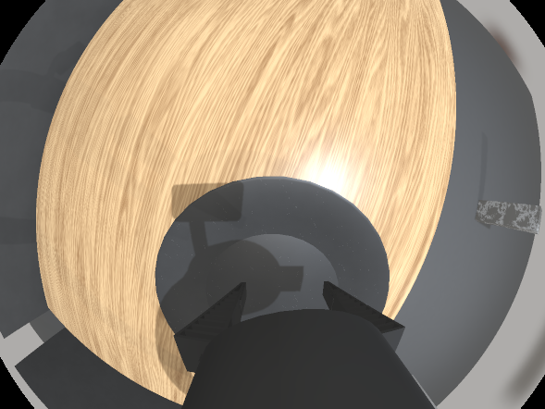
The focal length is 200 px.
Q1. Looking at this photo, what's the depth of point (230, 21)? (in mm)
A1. The camera is 180 millimetres from point (230, 21).

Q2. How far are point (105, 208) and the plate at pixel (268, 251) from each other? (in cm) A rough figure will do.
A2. Roughly 23 centimetres in a straight line.

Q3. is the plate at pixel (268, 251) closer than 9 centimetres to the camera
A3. No

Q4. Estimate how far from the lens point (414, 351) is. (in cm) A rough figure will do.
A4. 109 centimetres, roughly.

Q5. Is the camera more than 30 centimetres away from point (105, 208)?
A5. No

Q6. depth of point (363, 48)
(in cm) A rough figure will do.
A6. Close to 18 centimetres.

